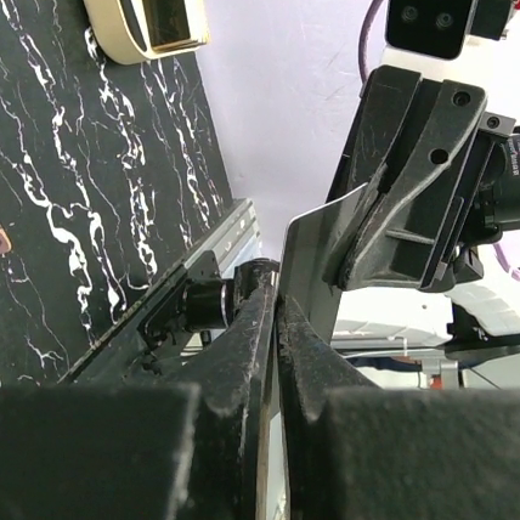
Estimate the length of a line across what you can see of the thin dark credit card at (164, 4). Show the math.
True span ≈ 5.1 cm
Endpoints: (144, 8), (184, 1)
Apparent span = √((184 - 144)² + (8 - 1)²) = 41 px
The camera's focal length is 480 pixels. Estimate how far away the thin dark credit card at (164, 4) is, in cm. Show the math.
Distance = focal length × true span / apparent span = 480 × 5.1 / 41 = 59.7 cm
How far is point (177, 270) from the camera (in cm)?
59.5
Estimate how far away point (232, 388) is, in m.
0.075
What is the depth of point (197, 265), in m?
0.641
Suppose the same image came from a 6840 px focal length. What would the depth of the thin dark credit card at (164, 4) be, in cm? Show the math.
Distance = focal length × true span / apparent span = 6840 × 5.1 / 41 = 850.8 cm
